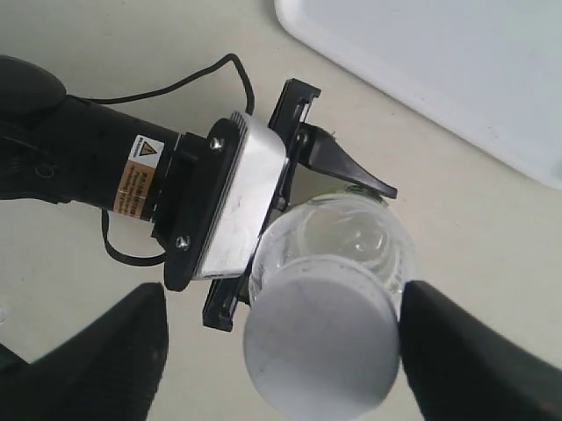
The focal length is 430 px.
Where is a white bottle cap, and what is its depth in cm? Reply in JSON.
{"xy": [320, 332], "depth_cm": 10.4}
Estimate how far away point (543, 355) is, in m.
0.316
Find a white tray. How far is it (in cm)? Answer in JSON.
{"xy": [475, 65], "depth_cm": 30.8}
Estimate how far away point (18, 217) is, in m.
0.407
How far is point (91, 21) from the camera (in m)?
0.372
